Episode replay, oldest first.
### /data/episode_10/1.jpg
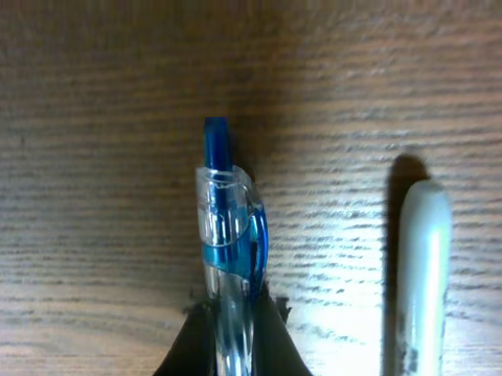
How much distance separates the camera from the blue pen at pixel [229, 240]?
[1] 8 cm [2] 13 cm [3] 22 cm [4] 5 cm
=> 1
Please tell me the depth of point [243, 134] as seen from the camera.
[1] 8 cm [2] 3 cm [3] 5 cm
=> 1
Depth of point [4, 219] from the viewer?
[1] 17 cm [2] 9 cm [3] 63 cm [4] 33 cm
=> 2
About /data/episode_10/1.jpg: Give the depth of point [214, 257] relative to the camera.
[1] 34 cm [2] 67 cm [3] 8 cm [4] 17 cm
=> 3
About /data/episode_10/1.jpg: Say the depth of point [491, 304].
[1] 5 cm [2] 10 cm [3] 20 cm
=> 2
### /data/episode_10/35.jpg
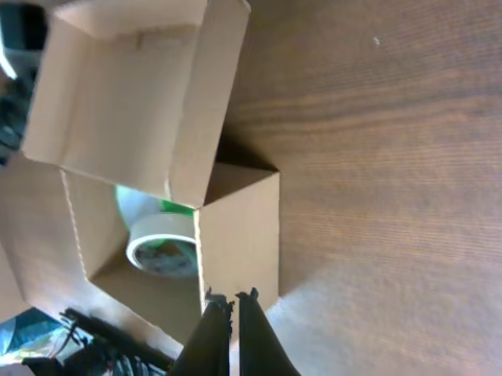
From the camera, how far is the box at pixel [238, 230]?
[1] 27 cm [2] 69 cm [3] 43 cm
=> 1
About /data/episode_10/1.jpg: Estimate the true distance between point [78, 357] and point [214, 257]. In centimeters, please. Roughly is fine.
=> 7 cm
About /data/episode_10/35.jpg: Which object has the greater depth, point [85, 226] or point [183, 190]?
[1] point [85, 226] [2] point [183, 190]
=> 1
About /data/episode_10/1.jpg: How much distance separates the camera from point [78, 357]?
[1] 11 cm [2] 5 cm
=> 1
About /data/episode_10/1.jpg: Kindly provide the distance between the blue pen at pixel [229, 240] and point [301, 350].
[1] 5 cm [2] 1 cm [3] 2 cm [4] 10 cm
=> 1
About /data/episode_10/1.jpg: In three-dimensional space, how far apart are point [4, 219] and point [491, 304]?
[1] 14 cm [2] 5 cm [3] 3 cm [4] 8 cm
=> 1
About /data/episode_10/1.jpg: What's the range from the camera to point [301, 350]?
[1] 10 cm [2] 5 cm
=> 1
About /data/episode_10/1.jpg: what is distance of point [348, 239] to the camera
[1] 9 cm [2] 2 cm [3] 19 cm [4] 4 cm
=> 1
